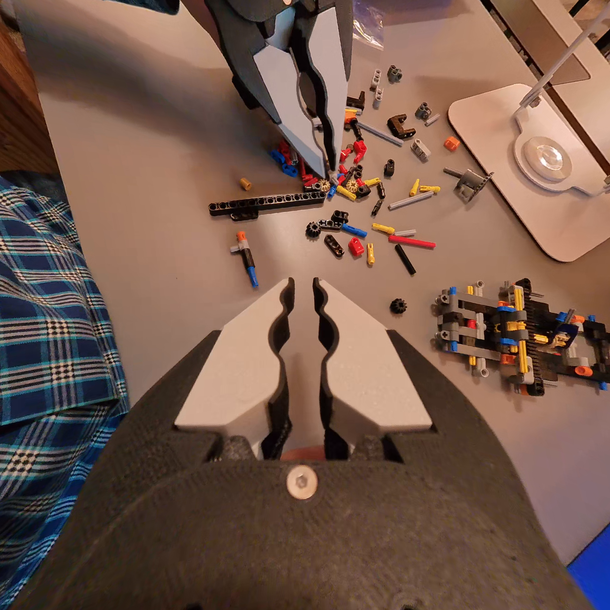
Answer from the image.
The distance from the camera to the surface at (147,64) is 24.4 cm.
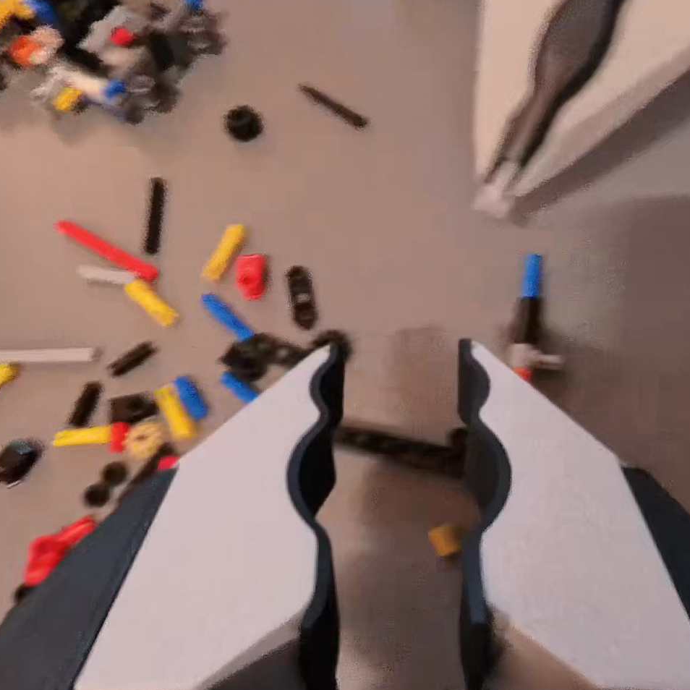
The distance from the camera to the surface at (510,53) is 14.3 cm.
